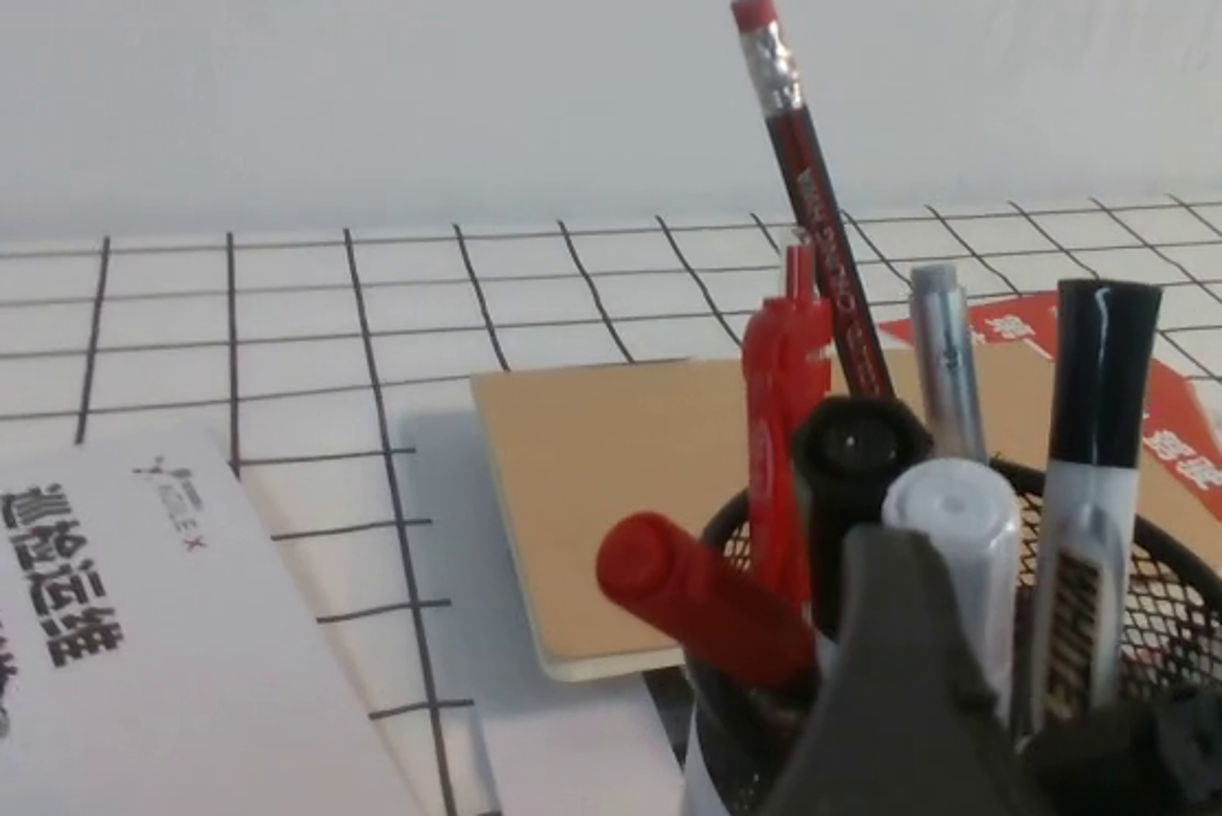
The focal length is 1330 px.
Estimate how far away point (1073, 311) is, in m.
0.188
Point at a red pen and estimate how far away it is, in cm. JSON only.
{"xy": [656, 570], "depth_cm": 14.7}
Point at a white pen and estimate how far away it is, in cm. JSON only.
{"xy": [1106, 315], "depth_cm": 18.5}
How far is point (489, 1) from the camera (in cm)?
53.8
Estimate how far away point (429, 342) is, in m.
0.506
